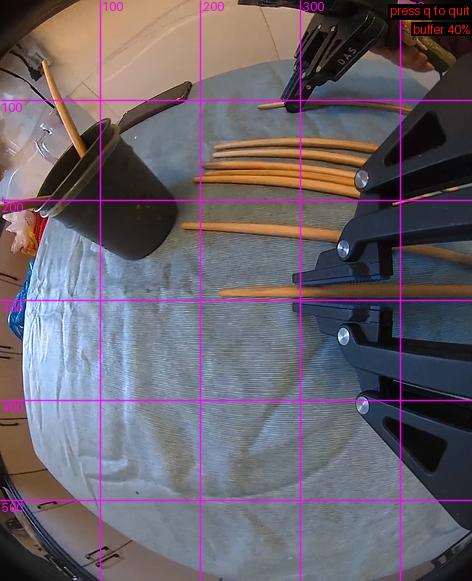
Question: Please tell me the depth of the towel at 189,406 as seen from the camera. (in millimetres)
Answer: Close to 132 mm.

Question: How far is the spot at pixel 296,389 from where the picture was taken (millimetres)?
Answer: It's about 116 mm away.

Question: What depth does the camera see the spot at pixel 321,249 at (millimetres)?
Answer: Close to 131 mm.

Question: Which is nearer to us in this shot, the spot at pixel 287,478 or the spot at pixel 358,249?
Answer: I'd say the spot at pixel 358,249.

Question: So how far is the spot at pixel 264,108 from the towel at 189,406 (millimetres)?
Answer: Somewhere around 288 mm.

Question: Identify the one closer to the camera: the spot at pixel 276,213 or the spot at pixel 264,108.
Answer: The spot at pixel 276,213 is nearer the lens.

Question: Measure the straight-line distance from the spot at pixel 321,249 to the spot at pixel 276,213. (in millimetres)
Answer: Around 41 mm, point to point.

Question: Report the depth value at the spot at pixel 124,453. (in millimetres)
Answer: Somewhere near 138 mm.

